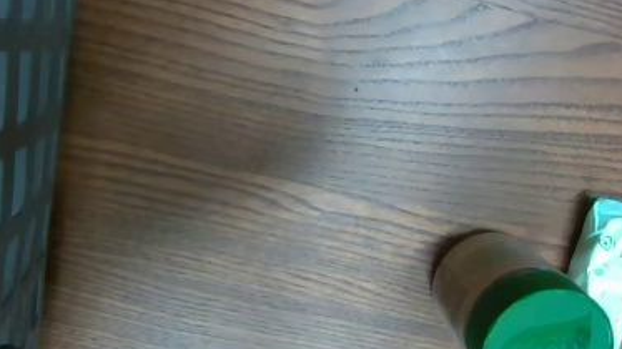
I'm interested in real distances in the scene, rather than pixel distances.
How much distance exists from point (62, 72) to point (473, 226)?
247mm

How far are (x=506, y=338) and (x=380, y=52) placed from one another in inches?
6.41

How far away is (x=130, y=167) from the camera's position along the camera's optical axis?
30.8cm

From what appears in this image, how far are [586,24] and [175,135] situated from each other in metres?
0.241

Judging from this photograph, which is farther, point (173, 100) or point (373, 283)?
point (373, 283)

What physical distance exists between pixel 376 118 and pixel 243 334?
0.510ft

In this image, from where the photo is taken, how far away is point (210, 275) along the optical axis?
324 millimetres

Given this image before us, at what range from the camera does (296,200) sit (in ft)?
1.042

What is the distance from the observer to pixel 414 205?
32.2 centimetres

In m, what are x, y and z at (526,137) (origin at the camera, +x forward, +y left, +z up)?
(0.317, -0.127, 0.022)

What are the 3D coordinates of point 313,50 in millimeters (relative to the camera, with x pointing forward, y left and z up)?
(299, -2, 68)

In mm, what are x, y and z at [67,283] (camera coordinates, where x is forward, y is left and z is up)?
(321, 144, -65)

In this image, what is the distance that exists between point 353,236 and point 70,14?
0.196 meters

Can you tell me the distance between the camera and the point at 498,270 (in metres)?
0.275

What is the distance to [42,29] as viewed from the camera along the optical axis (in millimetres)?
236

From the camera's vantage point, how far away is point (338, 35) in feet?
0.979

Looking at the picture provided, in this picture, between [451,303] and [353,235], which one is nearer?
[451,303]

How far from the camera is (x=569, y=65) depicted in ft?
1.014

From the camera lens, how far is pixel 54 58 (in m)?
0.262

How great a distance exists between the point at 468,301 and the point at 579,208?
4.24 inches

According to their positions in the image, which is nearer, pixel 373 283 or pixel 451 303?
pixel 451 303
